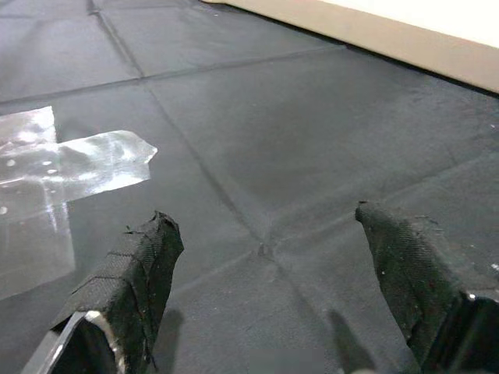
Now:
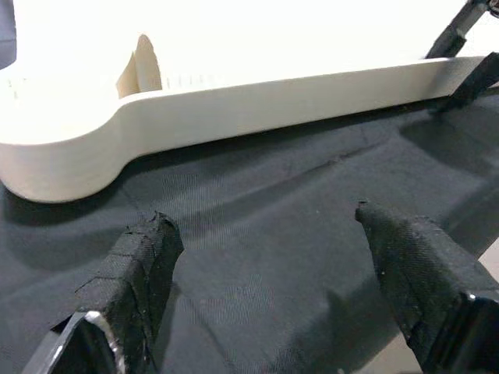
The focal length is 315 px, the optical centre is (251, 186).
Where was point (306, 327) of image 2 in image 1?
hidden
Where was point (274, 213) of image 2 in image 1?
hidden
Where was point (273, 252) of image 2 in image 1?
hidden
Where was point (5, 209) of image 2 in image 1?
hidden
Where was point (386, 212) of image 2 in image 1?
on the gripper
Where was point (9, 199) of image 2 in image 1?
hidden
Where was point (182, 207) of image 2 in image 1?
[293, 223]
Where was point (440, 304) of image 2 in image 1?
on the gripper
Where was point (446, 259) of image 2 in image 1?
on the gripper
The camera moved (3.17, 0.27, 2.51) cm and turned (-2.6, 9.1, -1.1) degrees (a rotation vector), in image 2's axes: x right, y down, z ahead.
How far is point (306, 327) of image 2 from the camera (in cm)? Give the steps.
Match in image 1: hidden, so can't triangulate
Depth ~ 13.8 cm
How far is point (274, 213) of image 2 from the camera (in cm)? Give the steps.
Match in image 1: hidden, so can't triangulate
Depth ~ 18.0 cm
